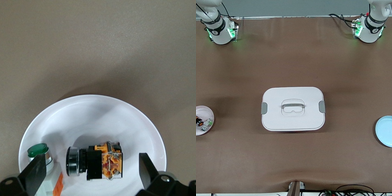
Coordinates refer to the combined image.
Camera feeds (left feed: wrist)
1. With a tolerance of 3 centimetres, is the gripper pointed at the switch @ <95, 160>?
yes
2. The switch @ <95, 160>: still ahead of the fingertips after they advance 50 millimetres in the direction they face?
no
